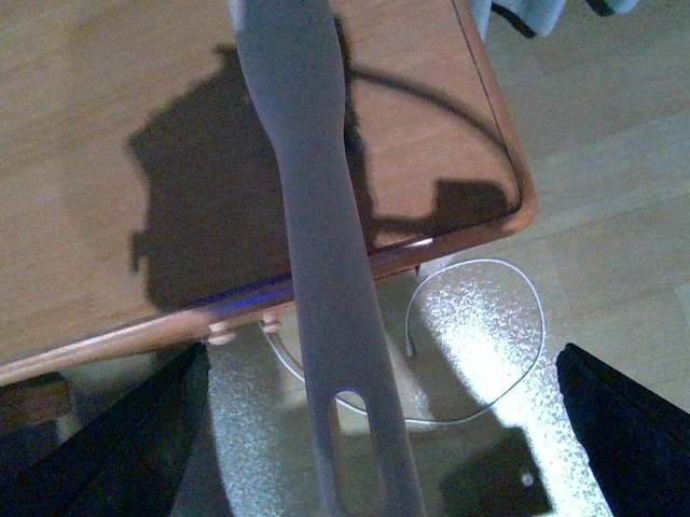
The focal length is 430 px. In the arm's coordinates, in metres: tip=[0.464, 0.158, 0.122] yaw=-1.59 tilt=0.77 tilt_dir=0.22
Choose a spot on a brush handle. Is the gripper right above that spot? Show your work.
Brush handle: pixel (307, 183)
Spot straight below the gripper: (387, 359)
Offset right in the picture ≈ -0.028 m
Offset up in the picture ≈ 0.058 m
Picture right, in the arm's axes = (cos(yaw), sin(yaw)) = (cos(-1.59), sin(-1.59)) = (-0.019, -1.000)
Picture up, in the arm's axes = (-sin(yaw), cos(yaw)) = (1.000, -0.019)
Move = offset right × picture right + offset up × picture up = -0.028 × (-0.019, -1.000) + 0.058 × (1.000, -0.019) = (0.059, 0.027) m
New position = tip + move = (0.464, 0.158) + (0.059, 0.027) = (0.523, 0.185) m
Distance to move = √(0.059² + 0.027²) = 0.065 m
Lined up (within 0.02 m)? 0.065 ≥ 0.02, so no
